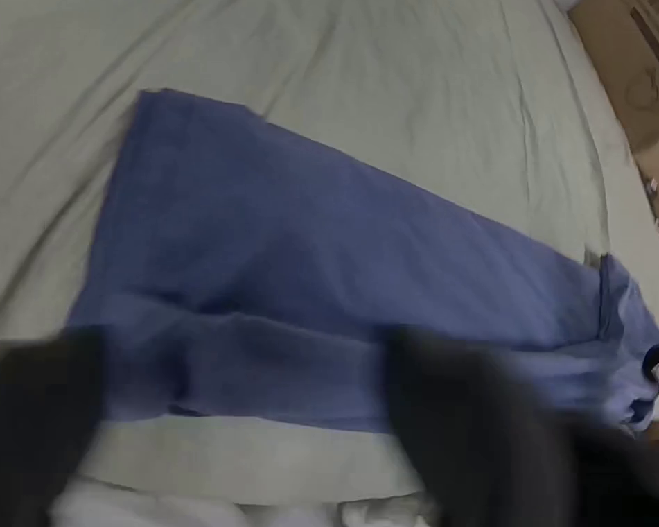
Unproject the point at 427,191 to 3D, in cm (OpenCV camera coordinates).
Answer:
(7.3, -5.0, 28.4)

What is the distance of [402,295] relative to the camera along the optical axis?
25.3 cm

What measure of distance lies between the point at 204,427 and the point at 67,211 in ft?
0.386

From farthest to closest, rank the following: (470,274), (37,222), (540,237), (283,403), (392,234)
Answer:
(540,237) > (470,274) > (392,234) > (283,403) > (37,222)

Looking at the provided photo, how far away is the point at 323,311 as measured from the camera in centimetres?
21.3

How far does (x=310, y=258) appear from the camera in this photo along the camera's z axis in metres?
0.213

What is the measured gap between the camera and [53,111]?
0.152 metres

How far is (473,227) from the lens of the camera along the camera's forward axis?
0.300 metres

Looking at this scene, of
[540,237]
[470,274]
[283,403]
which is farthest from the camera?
[540,237]

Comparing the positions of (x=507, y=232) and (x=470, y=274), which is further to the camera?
(x=507, y=232)

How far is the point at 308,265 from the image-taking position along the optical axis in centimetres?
21.1

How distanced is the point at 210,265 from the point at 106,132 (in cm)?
8.6

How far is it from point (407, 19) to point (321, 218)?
27.2 cm

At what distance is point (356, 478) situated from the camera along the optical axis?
0.208 metres

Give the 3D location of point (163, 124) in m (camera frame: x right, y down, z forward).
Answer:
(-0.086, -0.070, 0.182)

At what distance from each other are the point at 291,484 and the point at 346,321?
92 mm

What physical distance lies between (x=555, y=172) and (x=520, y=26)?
0.338m

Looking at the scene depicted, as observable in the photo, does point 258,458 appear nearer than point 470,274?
Yes

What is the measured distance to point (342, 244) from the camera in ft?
0.751

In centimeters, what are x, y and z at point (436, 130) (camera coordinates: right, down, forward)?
(9.4, -10.8, 31.7)

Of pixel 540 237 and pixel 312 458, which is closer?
pixel 312 458

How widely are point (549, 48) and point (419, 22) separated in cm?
47.0

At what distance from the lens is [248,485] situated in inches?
6.85
